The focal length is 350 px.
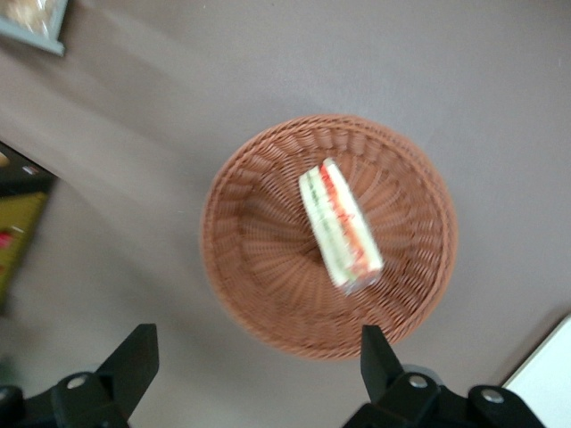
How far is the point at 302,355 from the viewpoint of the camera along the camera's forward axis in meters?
0.429

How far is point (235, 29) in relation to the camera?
1.359 ft

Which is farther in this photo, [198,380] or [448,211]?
[198,380]

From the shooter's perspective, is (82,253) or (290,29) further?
(82,253)

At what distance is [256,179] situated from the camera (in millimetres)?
431

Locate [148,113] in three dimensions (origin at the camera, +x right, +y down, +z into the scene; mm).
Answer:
(-179, -135, 444)

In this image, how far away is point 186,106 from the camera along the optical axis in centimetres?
43.7

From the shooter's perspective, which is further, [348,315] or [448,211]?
[348,315]

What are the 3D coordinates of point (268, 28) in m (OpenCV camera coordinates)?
(-0.023, -0.226, 0.410)

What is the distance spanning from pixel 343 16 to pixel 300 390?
499 mm

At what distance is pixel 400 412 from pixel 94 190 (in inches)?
19.33

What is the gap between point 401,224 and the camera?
0.426 meters

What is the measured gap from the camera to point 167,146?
45.0 cm

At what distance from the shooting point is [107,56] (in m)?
0.434

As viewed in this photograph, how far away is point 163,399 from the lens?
52.6 cm

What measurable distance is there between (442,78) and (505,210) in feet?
0.589

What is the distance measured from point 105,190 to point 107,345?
23.6 centimetres
